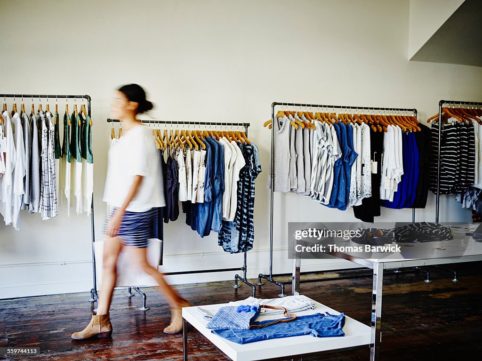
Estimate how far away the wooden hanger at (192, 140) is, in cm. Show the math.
Endpoints: (186, 130), (196, 150)
Physical span ≈ 19.7 cm
Span in pixels = √((196 - 186)² + (150 - 130)²) = 22 px
Focal length ≈ 480 px
Distance from the camera = focal length × physical span / span in pixels = 480 × 19.7 / 22 = 429.8 cm
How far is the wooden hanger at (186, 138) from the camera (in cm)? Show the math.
Endpoints: (182, 130), (191, 149)
Physical span ≈ 18.7 cm
Span in pixels = √((191 - 182)² + (149 - 130)²) = 21 px
Distance from the camera = focal length × physical span / span in pixels = 480 × 18.7 / 21 = 427.4 cm
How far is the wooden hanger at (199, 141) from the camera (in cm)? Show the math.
Endpoints: (195, 132), (205, 148)
Physical span ≈ 16.5 cm
Span in pixels = √((205 - 195)² + (148 - 132)²) = 19 px
Distance from the camera = focal length × physical span / span in pixels = 480 × 16.5 / 19 = 416.8 cm
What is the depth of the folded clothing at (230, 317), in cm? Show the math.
Endpoints: (206, 327), (260, 307)
Physical span ≈ 26.7 cm
Span in pixels = √((260 - 206)² + (327 - 307)²) = 58 px
Distance from the camera = focal length × physical span / span in pixels = 480 × 26.7 / 58 = 221.0 cm
